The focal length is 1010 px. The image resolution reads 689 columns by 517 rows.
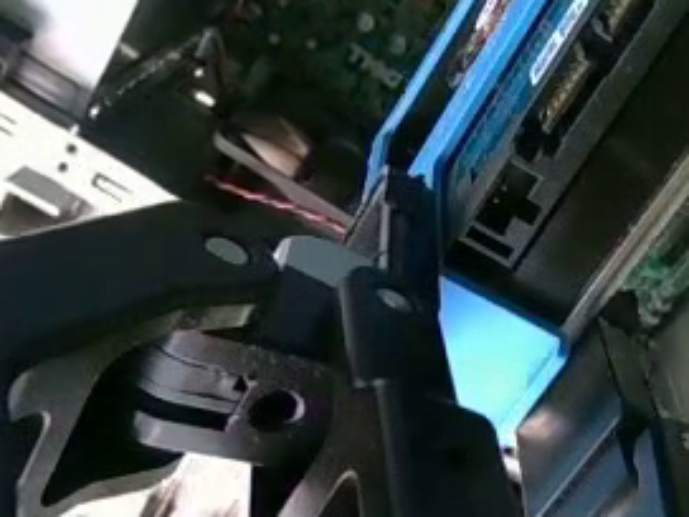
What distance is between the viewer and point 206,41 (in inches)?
17.69

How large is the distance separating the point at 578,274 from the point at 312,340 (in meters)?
0.044

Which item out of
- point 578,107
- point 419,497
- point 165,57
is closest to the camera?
point 419,497

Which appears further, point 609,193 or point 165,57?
point 165,57

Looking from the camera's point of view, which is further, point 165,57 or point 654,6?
point 165,57

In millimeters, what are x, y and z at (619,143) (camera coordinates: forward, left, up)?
(132, -37, 15)

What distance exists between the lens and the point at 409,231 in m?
0.136

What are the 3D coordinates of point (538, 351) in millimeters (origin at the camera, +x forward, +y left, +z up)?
(140, -27, -13)

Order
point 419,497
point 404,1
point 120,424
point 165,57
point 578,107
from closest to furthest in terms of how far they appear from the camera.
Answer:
point 419,497 → point 120,424 → point 578,107 → point 165,57 → point 404,1

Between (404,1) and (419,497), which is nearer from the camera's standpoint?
(419,497)

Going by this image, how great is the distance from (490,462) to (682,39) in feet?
0.218

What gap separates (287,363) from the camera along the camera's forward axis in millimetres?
112

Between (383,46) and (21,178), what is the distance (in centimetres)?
17.6

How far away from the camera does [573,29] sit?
133 millimetres

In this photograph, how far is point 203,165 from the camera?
13.42 inches

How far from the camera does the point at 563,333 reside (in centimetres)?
13.9

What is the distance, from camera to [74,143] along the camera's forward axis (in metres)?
0.319

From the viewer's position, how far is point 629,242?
0.136 meters

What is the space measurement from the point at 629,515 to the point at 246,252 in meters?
0.054

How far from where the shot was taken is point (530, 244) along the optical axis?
0.138 metres

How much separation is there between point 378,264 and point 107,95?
9.39 inches

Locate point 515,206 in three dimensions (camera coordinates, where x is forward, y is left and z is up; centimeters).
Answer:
(13.7, -2.3, 0.7)

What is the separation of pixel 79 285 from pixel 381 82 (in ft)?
1.198
